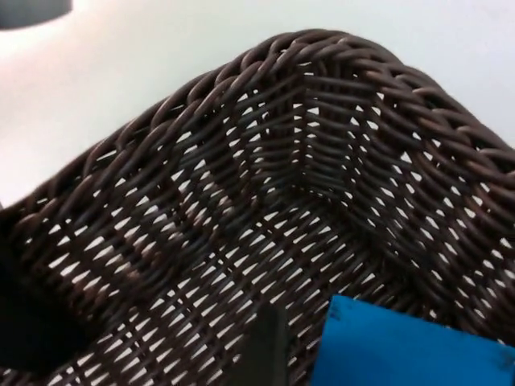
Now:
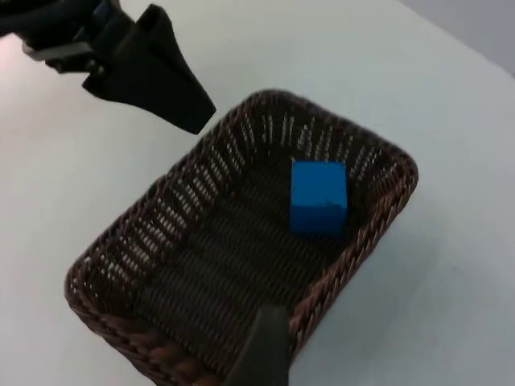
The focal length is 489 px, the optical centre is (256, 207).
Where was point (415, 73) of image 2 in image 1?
out of view
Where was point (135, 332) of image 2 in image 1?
out of view
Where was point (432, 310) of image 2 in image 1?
out of view
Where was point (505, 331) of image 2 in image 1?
out of view
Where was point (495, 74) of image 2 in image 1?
out of view
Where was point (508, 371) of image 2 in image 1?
out of view
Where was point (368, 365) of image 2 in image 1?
out of view
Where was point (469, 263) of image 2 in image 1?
out of view
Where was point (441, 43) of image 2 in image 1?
out of view
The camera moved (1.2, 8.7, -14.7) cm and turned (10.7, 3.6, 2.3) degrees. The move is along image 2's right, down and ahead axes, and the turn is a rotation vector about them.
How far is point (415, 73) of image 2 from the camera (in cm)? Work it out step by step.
In image 1: out of view, so can't triangulate
Depth by eye ≈ 61.3 cm
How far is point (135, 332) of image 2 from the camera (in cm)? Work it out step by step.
In image 1: out of view, so can't triangulate
Depth by eye ≈ 39.5 cm
